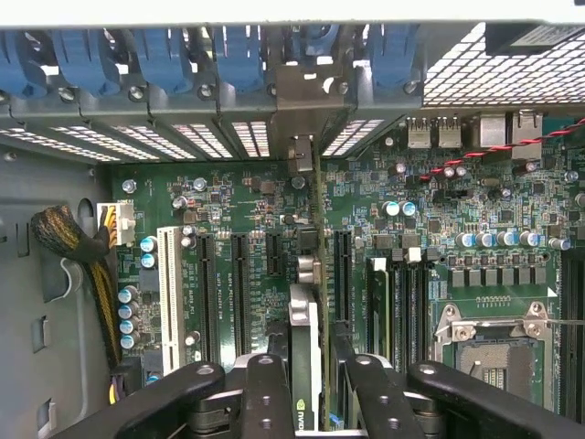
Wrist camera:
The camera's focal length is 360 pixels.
> Does the green motherboard at (248,196) lie farther from the camera than the gpu at (305,390)?
yep
> i need the depth for the spot at (578,123)
Use centimetres. Just the number.
21.5
> depth from camera for the CPU socket at (498,352)
Use centimetres. Just the number.
22.4
> What's the depth of the spot at (27,336) in this frame in centimetres? Just the number.
15.0
> The spot at (505,79): more than 25 cm from the lens or not?
nope
